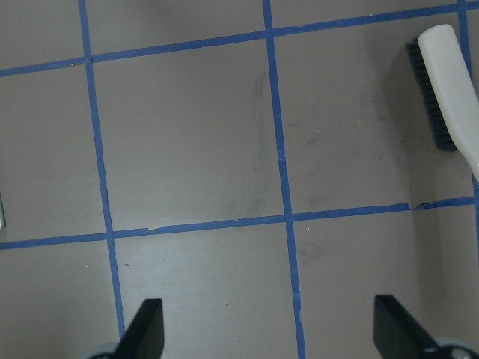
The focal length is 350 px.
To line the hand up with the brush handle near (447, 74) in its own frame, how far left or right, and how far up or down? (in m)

right 0.214 / up 0.153

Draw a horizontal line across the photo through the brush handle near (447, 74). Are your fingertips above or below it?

below

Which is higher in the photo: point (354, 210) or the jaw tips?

point (354, 210)

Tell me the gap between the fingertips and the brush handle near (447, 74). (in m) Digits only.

0.351

